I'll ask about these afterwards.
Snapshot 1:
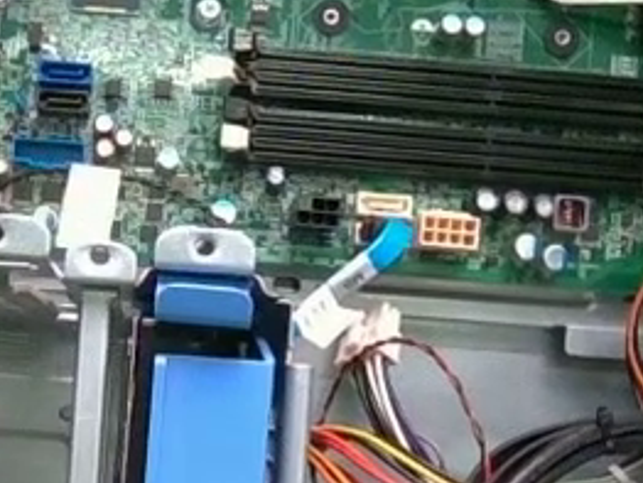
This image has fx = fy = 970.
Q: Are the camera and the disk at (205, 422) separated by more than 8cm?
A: Yes
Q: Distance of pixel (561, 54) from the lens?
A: 34.0cm
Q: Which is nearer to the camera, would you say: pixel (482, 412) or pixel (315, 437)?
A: Pixel (315, 437)
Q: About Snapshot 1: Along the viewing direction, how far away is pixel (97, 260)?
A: 16.4cm
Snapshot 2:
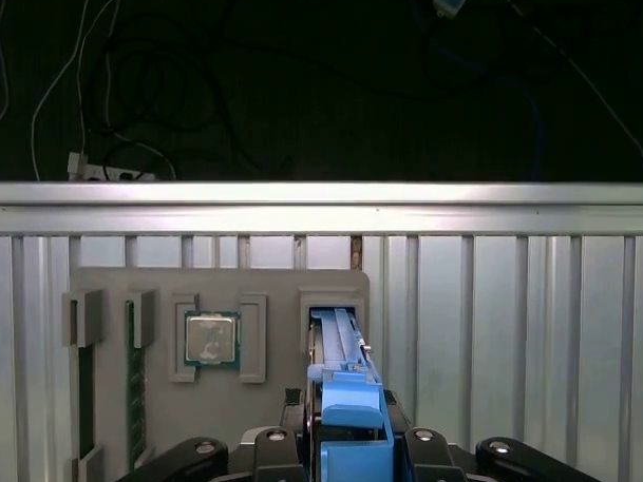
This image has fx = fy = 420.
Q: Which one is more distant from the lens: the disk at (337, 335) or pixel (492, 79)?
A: Pixel (492, 79)
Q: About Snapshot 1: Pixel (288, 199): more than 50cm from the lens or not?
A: No
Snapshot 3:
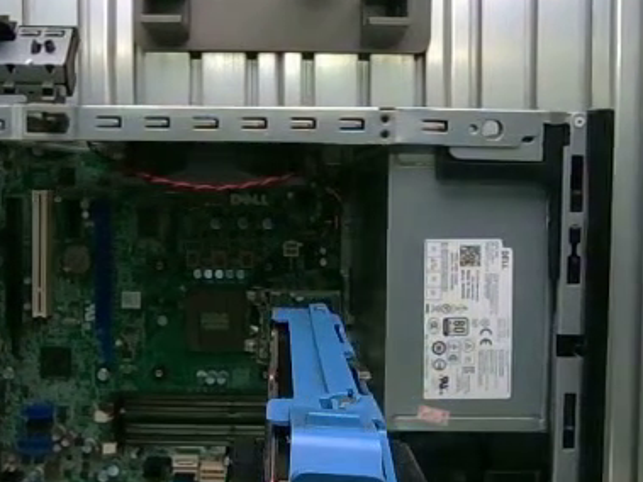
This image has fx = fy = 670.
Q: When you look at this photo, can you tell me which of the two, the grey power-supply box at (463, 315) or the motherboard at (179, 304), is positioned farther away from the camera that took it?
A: The motherboard
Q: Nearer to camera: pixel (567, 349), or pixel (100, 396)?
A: Pixel (567, 349)
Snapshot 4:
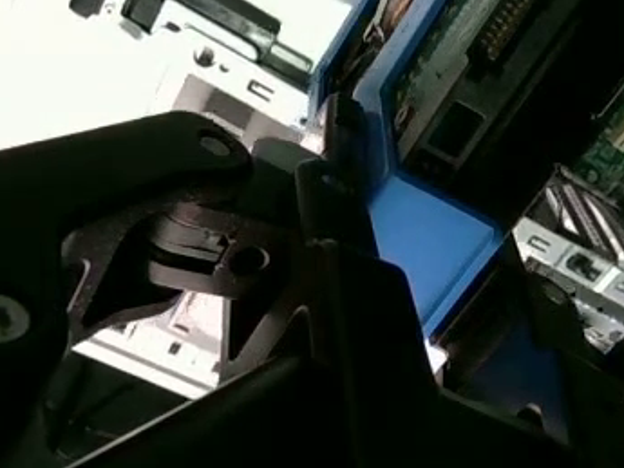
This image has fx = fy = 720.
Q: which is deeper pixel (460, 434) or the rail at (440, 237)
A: The rail at (440, 237)
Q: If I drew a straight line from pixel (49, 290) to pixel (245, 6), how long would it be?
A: 24.3cm
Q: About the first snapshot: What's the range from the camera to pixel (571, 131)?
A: 33.5cm
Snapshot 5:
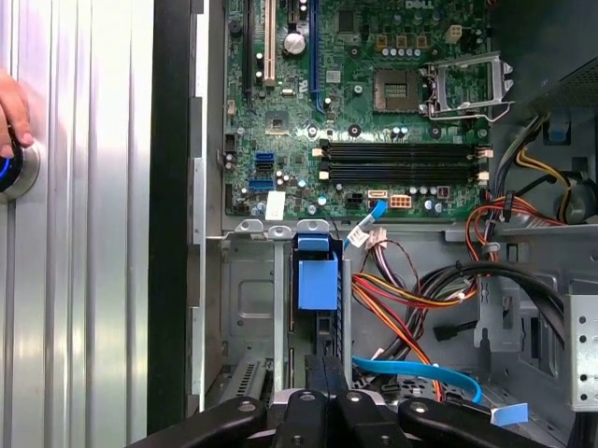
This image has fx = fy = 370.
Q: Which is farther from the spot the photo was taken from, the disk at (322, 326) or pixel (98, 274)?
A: Pixel (98, 274)
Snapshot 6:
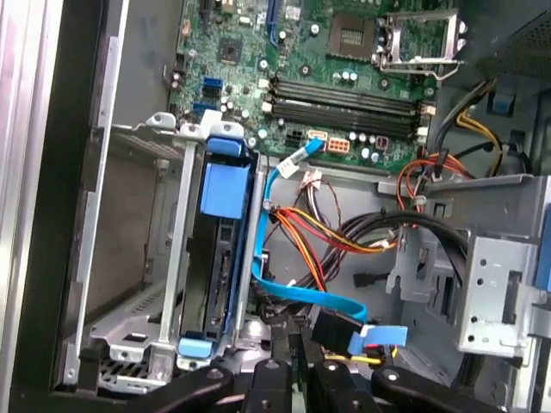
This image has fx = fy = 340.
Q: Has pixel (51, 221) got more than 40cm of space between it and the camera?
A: No
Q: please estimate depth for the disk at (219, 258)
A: 18.3cm
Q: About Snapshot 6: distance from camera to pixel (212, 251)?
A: 18.3cm
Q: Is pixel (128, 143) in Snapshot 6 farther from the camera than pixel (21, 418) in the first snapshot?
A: No
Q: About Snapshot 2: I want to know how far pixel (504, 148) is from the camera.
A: 113.8cm
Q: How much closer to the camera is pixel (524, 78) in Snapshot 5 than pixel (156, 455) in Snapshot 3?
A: 16.2cm
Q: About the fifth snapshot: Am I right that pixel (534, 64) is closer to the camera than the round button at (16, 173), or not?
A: Yes
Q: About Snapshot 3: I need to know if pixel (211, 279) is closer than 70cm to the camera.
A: Yes
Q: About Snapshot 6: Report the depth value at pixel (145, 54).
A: 25.8cm
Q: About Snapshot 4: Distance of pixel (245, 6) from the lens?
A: 29.7cm
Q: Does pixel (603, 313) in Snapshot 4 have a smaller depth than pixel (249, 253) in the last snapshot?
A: No
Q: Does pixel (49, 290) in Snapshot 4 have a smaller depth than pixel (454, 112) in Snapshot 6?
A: Yes
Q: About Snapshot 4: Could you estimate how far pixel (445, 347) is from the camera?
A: 13.5cm
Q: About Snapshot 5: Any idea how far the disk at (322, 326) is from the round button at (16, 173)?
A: 32.6cm
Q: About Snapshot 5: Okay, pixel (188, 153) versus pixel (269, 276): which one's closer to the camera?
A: Pixel (188, 153)
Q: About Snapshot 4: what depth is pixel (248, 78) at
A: 30.0cm
